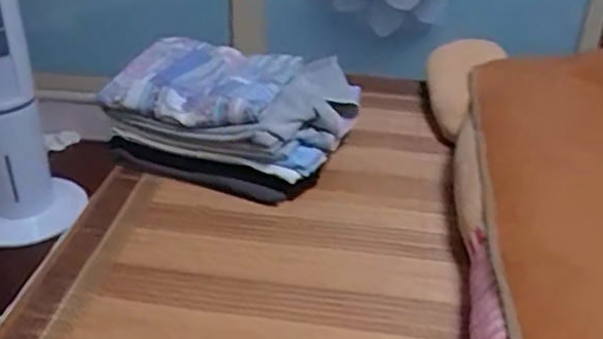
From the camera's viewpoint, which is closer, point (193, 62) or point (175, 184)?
point (175, 184)

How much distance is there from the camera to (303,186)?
102.2 cm

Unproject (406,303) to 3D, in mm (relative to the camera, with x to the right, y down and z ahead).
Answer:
(134, 171, 836)

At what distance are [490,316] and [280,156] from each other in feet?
1.42

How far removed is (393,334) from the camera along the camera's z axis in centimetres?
79.1

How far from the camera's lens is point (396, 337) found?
0.79 meters

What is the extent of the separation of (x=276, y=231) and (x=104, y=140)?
4.733 feet

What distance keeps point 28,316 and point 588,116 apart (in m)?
0.85

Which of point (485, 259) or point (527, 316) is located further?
point (485, 259)

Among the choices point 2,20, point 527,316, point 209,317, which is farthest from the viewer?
point 2,20

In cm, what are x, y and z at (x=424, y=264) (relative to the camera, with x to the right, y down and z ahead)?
(17.1, 13.2, 90.6)

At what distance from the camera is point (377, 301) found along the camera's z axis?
84.0 centimetres

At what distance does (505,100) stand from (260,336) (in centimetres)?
64.2

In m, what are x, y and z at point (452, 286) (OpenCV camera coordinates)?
(0.200, 0.154, 0.864)

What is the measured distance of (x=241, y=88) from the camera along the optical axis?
1057 millimetres

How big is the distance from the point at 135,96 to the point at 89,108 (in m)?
1.28

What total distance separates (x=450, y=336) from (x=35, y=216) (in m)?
1.48

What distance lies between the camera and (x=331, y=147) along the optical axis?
1076 millimetres

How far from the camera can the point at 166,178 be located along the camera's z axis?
1.07m

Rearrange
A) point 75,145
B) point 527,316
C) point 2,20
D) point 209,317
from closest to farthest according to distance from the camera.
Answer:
point 527,316 < point 209,317 < point 2,20 < point 75,145

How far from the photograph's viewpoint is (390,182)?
1.12 meters

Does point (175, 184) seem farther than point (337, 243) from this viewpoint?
Yes

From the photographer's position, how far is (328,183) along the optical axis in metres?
1.08
